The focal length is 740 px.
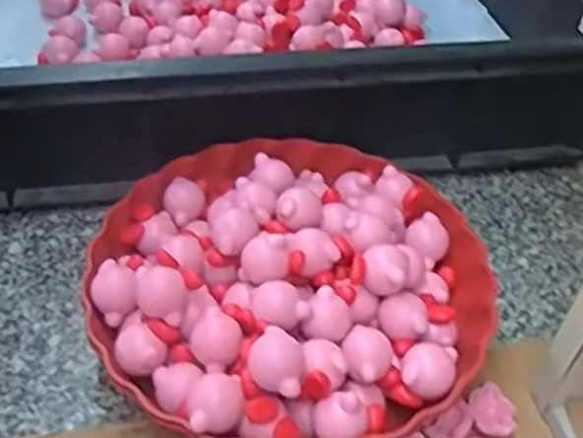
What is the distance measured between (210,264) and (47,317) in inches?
4.67

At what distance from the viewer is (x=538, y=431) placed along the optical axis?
0.438 metres

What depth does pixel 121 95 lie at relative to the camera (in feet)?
1.577

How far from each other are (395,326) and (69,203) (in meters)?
0.260

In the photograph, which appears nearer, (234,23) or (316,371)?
(316,371)

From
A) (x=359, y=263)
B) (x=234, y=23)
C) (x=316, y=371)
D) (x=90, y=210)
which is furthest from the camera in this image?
(x=234, y=23)

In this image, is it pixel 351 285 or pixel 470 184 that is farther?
pixel 470 184

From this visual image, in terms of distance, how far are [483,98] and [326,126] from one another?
129 mm

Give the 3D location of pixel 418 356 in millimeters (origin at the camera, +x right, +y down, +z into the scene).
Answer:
(68, 73, 406)

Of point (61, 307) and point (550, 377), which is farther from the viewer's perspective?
point (61, 307)

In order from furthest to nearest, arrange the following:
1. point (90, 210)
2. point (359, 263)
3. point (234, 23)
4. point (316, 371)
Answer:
point (234, 23) > point (90, 210) > point (359, 263) > point (316, 371)

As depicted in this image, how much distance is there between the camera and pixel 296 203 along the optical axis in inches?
18.03

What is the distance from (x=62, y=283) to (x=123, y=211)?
0.069 m

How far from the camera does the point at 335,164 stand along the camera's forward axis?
1.755 ft

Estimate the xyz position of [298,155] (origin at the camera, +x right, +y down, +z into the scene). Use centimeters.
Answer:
(0.5, -4.6, 53.1)

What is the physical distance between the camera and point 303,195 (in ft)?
1.528

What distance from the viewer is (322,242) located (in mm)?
438

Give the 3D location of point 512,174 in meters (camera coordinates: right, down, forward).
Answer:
(0.180, -0.037, 0.605)

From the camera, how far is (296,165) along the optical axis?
1.749 feet

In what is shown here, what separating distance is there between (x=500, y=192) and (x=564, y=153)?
0.070 metres

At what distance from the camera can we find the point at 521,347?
0.486 metres

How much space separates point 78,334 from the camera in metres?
0.474

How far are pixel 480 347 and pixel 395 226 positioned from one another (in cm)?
10.5
